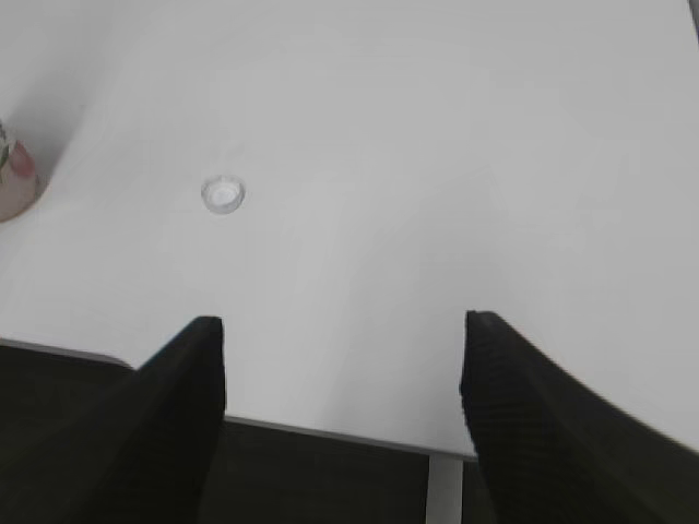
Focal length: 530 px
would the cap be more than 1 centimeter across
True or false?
True.
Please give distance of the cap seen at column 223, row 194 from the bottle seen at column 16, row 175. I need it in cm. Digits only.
13.5
